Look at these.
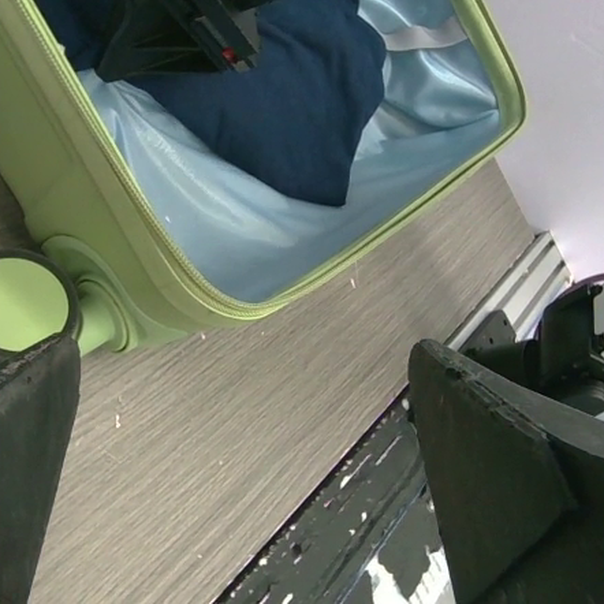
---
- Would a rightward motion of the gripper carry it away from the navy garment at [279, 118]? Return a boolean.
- False
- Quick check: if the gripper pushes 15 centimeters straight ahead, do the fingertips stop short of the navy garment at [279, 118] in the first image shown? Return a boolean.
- True
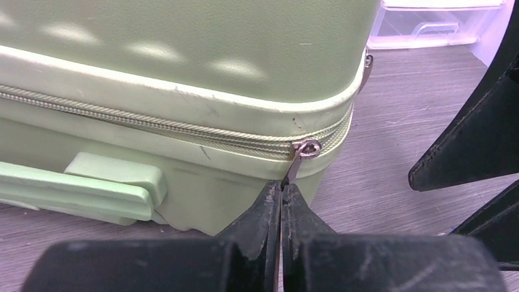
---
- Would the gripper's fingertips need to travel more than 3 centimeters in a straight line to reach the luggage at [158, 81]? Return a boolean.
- True
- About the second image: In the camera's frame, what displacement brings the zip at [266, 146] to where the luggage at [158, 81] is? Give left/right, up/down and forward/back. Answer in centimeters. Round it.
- 4 centimeters to the left, 2 centimeters up, 2 centimeters back
